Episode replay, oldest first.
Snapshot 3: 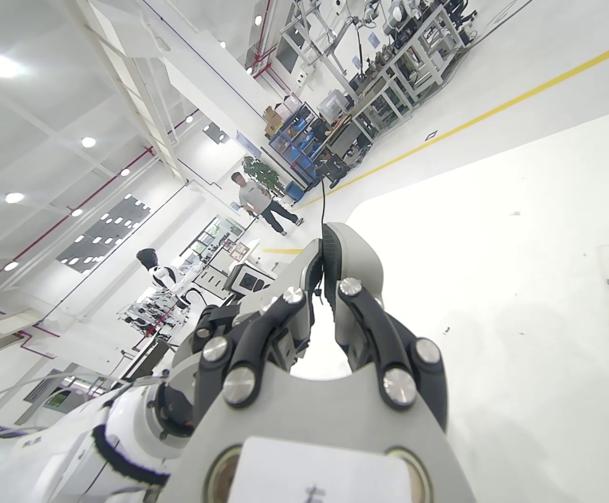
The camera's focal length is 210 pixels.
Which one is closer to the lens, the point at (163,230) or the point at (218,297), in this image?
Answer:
the point at (218,297)
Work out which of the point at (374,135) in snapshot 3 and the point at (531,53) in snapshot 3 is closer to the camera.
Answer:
the point at (531,53) in snapshot 3
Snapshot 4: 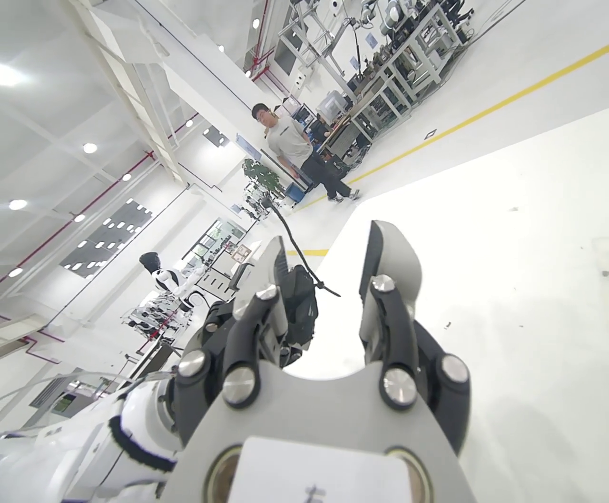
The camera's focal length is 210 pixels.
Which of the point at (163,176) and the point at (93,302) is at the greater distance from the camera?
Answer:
the point at (163,176)
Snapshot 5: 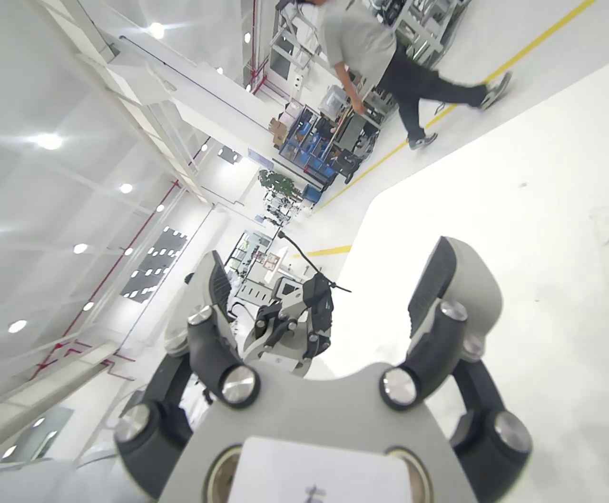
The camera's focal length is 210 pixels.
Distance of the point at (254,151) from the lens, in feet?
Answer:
16.6 ft
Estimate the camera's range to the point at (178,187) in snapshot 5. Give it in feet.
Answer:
22.3 ft
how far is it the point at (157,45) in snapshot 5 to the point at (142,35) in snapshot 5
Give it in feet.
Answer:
0.8 ft
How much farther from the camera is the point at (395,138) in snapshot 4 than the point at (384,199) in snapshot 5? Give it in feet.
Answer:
8.2 ft
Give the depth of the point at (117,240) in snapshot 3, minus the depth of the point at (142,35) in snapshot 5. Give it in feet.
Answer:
6.1 ft
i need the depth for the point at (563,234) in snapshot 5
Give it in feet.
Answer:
0.8 ft
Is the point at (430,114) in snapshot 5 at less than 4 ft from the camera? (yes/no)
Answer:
no
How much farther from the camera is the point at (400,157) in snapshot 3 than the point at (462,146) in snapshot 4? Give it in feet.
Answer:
2.9 ft
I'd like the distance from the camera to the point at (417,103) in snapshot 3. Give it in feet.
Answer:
11.2 ft
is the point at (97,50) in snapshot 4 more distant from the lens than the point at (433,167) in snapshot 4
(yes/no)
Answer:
yes
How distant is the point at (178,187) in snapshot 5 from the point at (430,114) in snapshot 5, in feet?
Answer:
24.0 ft
